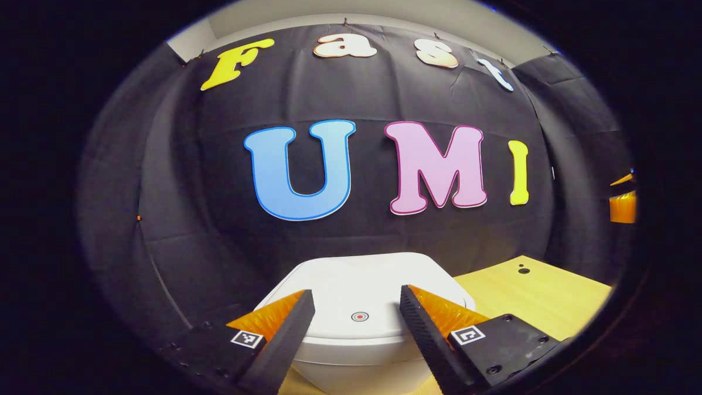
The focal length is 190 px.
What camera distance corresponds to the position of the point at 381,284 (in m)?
0.196

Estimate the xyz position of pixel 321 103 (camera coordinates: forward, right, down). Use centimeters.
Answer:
(47.5, -8.5, -31.0)

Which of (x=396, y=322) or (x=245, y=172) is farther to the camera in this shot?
(x=245, y=172)

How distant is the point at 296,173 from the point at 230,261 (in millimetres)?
425

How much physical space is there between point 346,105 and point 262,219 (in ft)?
1.479

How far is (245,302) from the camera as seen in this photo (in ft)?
1.794

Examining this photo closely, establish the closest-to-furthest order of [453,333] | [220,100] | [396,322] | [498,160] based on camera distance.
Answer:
[453,333]
[396,322]
[220,100]
[498,160]

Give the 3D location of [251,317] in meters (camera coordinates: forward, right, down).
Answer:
(0.082, -0.064, 0.084)

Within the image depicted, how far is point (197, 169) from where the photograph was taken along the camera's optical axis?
45.6cm

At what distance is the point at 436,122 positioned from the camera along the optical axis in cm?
50.5

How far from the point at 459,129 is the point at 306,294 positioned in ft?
2.111

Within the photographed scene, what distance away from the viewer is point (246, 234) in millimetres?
514

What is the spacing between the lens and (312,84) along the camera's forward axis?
1.531ft

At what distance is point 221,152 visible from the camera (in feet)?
1.510

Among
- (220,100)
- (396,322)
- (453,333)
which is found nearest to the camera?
(453,333)

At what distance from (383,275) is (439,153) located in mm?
454

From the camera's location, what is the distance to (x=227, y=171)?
1.554 feet

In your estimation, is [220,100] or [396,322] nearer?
[396,322]

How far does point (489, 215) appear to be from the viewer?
0.548 m

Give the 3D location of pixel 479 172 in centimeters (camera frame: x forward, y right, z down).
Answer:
(52.2, 43.4, -10.5)

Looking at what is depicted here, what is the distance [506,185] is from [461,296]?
0.638m

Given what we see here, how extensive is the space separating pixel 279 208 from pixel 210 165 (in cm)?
28.9

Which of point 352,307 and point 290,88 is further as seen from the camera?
point 290,88
